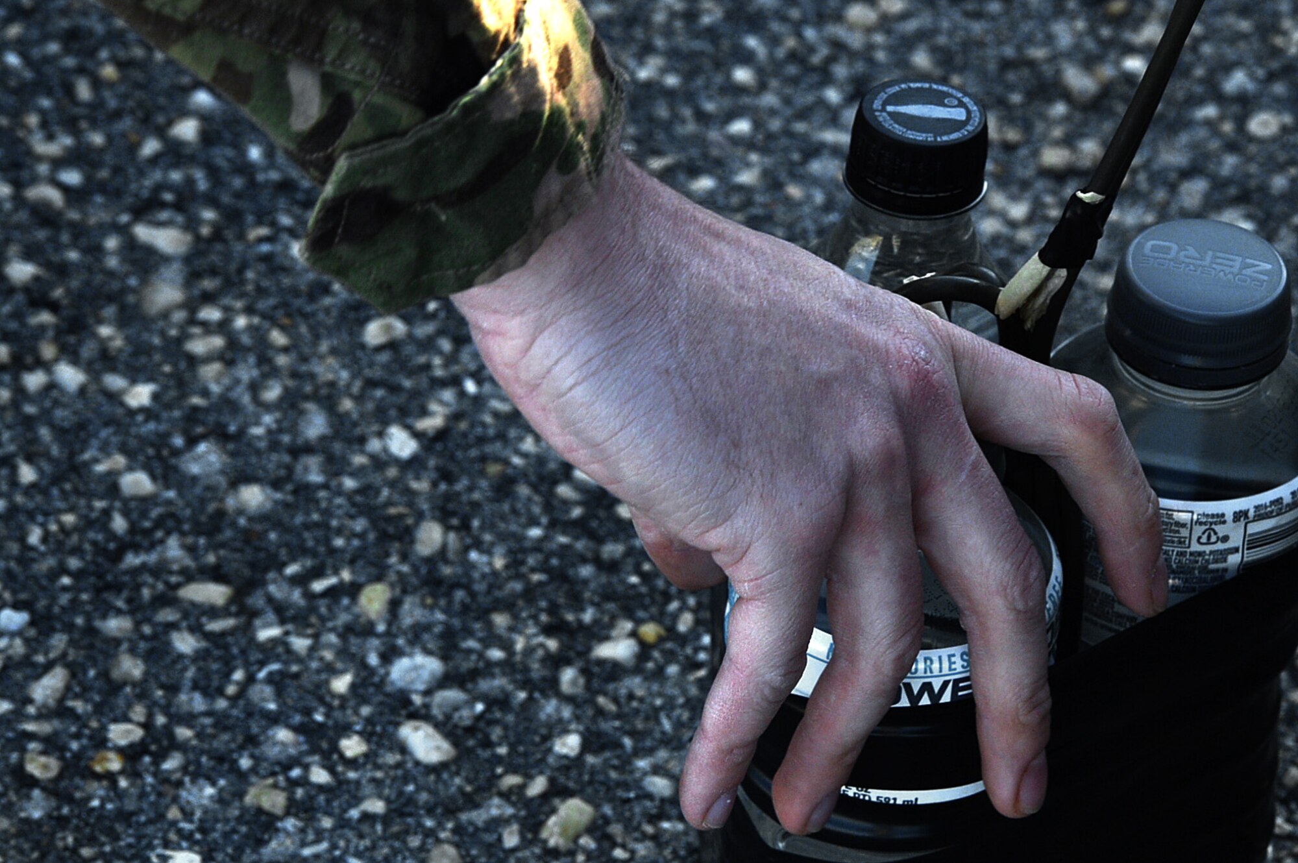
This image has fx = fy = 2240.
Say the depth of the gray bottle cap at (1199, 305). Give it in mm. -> 485 mm
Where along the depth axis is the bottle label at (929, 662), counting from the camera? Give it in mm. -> 480 mm
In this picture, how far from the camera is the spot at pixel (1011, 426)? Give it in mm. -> 458 mm
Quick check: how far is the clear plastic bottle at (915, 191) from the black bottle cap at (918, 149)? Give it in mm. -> 10 mm
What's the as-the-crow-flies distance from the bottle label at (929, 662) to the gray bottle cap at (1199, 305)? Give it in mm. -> 97 mm
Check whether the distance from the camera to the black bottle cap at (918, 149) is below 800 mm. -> yes
